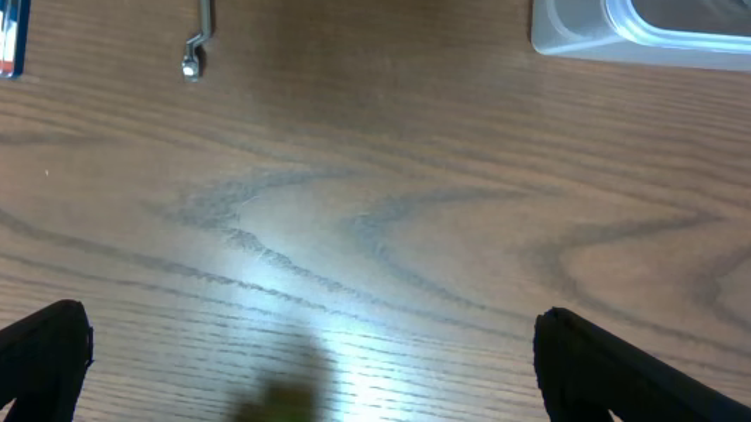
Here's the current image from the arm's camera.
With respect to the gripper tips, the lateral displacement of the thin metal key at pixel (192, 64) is 2.7in left.
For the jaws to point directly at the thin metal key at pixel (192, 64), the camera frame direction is up.
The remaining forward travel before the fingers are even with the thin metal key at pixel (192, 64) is 7.6in.
